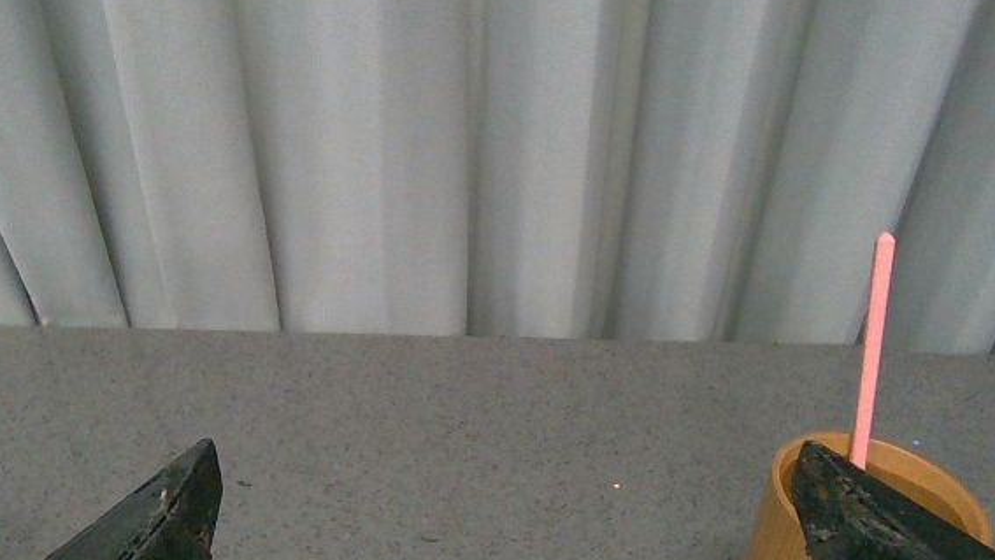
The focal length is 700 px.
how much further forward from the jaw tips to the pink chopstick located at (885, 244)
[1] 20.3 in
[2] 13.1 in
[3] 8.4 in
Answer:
[3] 8.4 in
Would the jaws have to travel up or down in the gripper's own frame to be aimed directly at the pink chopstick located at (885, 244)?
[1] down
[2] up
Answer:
[1] down
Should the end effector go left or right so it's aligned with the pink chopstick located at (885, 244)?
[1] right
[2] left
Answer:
[1] right
